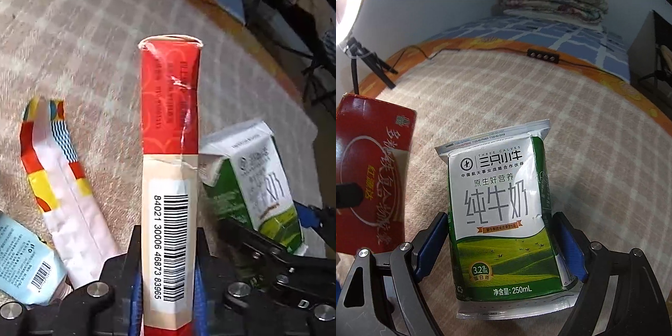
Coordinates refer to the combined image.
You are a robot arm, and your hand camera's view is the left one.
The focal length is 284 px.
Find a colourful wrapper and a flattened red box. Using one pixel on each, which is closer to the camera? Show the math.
Colourful wrapper: pixel (64, 186), depth: about 15.2 cm
Flattened red box: pixel (169, 168), depth: about 7.7 cm
Depths: 7.7 < 15.2
Closer to the camera: flattened red box
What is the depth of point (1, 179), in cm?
13.1
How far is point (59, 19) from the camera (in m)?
0.187
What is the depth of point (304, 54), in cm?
135.6
